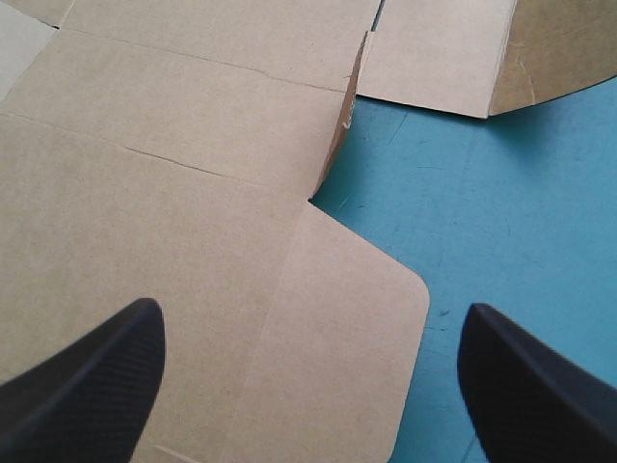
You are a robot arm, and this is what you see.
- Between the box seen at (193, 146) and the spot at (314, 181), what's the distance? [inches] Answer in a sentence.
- The segment joining the box seen at (193, 146) and the spot at (314, 181) has a length of 4.0 inches.
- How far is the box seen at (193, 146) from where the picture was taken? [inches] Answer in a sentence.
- The estimated depth of the box seen at (193, 146) from the camera is 14.8 inches.
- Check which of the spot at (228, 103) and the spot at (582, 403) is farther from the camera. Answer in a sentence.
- Of the pair the spot at (228, 103) and the spot at (582, 403), the one farther out is the spot at (228, 103).
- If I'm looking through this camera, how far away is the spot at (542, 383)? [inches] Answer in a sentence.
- The distance from the camera to the spot at (542, 383) is 3.3 inches.
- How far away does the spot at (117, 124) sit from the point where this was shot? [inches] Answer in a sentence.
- Looking through the camera, the spot at (117, 124) is about 15.4 inches away.
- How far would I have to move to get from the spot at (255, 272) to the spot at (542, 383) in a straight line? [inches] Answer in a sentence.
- The distance of the spot at (255, 272) from the spot at (542, 383) is about 10.3 inches.
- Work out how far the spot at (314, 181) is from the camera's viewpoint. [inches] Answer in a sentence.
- The spot at (314, 181) has a depth from the camera of 13.9 inches.
